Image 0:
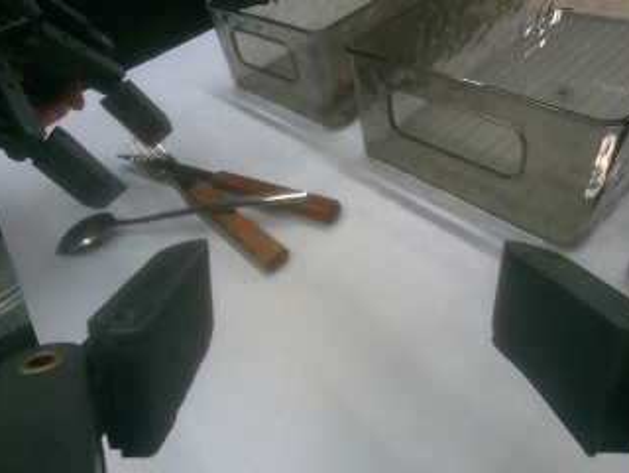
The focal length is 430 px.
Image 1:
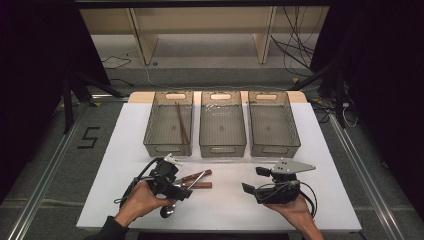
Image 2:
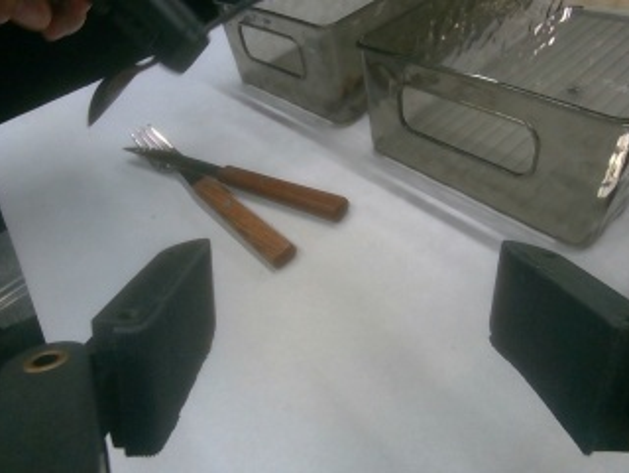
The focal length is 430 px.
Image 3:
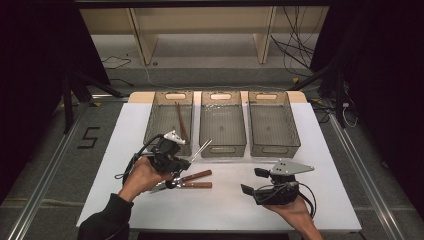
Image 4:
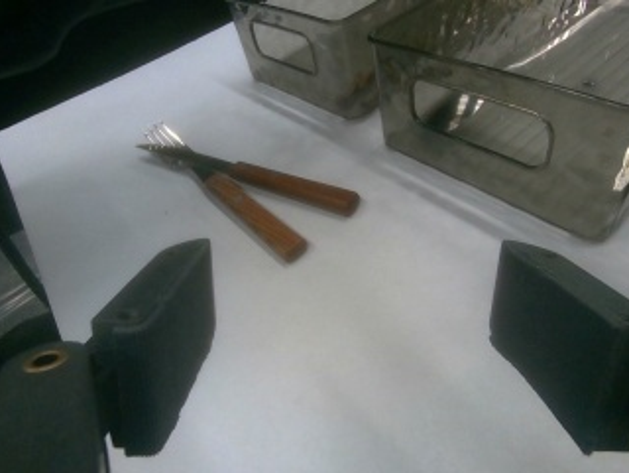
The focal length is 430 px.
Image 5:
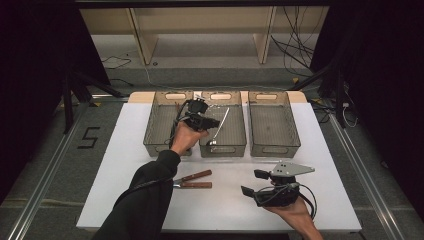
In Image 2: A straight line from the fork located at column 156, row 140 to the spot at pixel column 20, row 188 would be 0.120 meters long.
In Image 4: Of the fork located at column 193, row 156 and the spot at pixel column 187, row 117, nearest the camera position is the fork located at column 193, row 156.
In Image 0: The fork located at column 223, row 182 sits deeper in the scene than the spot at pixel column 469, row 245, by 0.064 meters.
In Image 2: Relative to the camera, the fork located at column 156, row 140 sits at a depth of 0.365 meters.
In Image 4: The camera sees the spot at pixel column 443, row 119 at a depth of 0.299 meters.
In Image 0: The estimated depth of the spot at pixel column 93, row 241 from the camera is 0.296 meters.
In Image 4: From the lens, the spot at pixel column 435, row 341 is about 0.194 meters away.
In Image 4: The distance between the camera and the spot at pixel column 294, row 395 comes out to 0.191 meters.
